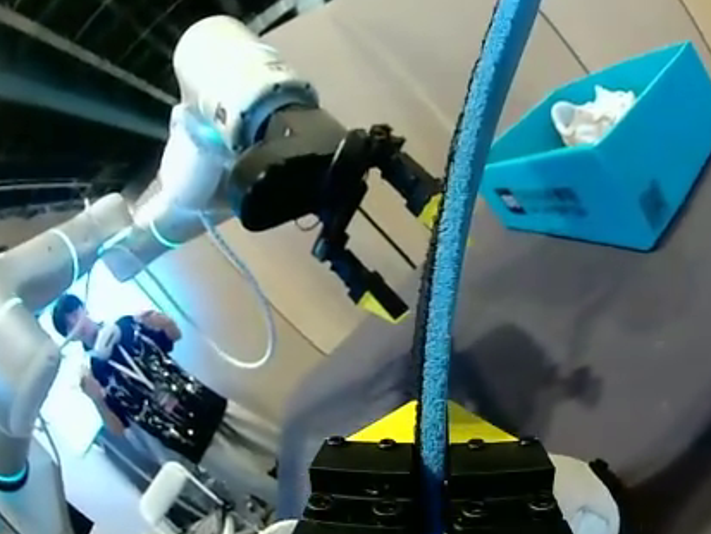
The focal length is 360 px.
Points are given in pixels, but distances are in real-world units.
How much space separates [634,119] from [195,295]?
2.015 metres

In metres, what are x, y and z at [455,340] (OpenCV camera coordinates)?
(0.143, 0.107, 0.504)

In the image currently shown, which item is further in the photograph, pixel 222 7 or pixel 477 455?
pixel 222 7

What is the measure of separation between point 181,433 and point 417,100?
6.408 feet

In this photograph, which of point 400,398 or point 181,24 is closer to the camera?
point 400,398

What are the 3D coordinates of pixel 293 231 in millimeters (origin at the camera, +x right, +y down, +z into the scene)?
(-303, -168, 1737)

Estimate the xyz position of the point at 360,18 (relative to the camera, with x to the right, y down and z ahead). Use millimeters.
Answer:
(-43, -1276, 1560)

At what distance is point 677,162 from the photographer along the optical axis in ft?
0.927

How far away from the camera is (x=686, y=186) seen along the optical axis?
289 millimetres

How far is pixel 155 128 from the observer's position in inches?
192.98

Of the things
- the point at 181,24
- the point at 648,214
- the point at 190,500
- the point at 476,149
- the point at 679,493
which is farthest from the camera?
the point at 181,24

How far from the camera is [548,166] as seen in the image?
1.216 feet

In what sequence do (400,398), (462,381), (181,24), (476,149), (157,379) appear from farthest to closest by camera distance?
(181,24) > (157,379) > (400,398) > (462,381) > (476,149)

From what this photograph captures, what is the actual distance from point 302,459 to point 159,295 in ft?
5.115

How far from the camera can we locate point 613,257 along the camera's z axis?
34.5 centimetres

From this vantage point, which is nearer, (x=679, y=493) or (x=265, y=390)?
(x=679, y=493)

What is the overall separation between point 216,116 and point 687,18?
7.701 ft

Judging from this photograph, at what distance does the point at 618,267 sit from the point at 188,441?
1.712 meters

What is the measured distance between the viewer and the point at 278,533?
6.62 inches

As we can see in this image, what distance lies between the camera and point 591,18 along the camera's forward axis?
4.054 feet

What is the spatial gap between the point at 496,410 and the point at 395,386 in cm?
22.1

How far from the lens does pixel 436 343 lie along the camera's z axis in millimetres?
80

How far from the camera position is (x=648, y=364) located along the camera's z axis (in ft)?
0.717
